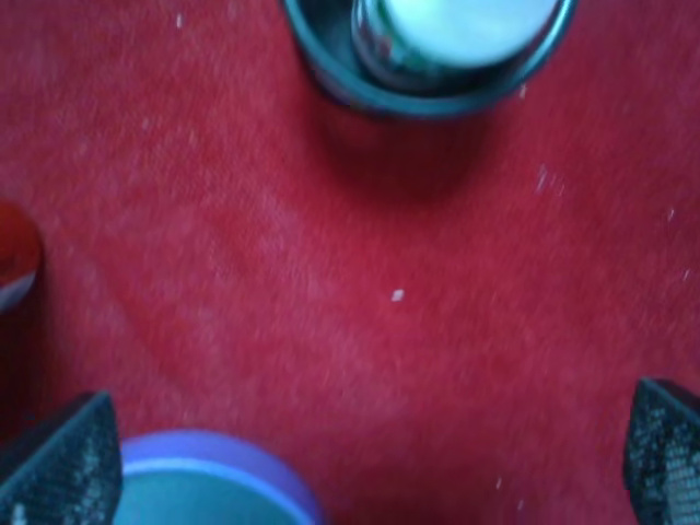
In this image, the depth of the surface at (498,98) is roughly 0.19 metres.
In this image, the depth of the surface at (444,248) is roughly 0.31 metres.
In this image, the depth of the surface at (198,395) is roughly 0.31 metres.
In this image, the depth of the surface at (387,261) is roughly 0.30 metres.
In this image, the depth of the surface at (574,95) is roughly 0.30 metres.
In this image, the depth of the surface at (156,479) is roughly 0.31 metres.
